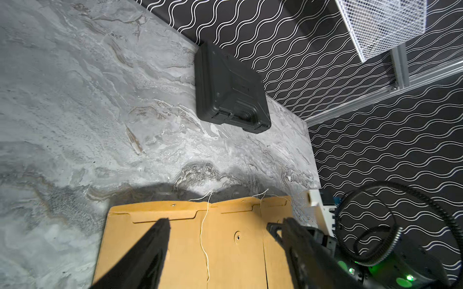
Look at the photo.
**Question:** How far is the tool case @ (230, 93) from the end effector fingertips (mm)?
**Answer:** 330 mm

